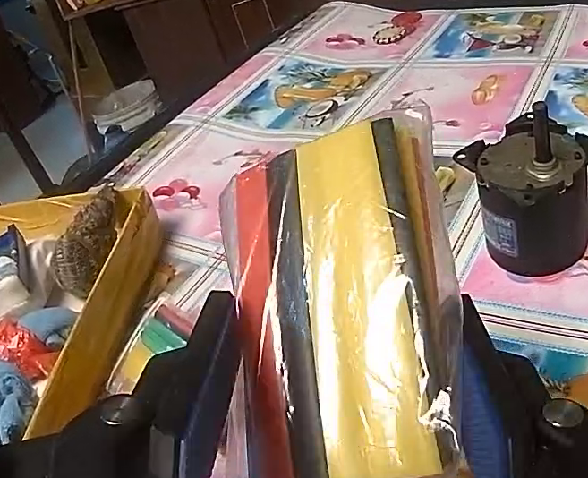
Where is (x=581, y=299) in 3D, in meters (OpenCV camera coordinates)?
(0.142, 0.034, 0.248)

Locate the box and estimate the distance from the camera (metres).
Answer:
(93, 303), 0.312 metres

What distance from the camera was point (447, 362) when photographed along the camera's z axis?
0.102m

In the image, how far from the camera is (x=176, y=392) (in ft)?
0.286

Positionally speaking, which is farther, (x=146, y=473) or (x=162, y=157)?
(x=162, y=157)

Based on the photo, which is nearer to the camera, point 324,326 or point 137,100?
point 324,326

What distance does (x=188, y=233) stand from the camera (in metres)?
0.411

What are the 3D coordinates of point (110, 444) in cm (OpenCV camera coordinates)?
(-2.7, 3.0, 7.3)

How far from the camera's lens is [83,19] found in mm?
2039

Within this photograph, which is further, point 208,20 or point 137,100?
point 137,100

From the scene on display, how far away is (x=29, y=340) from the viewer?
313mm

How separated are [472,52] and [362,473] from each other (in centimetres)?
49.3

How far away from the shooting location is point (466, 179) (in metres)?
0.352

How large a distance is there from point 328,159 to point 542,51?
43.4 cm

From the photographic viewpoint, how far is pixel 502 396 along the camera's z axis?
0.082 meters

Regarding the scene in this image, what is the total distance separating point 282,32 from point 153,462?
0.696 meters

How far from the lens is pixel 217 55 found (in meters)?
1.630

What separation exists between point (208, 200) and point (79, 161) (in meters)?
2.310
